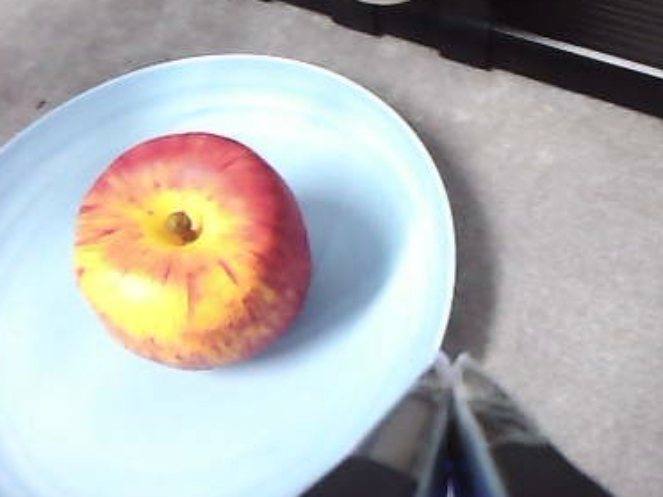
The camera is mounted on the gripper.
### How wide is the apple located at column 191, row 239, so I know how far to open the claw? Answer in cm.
about 6.7 centimeters

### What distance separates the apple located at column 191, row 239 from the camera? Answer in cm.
about 24.5 centimeters

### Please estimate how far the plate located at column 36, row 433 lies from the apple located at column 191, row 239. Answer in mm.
about 98 millimeters

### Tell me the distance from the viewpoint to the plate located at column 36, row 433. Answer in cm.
about 27.8 centimeters

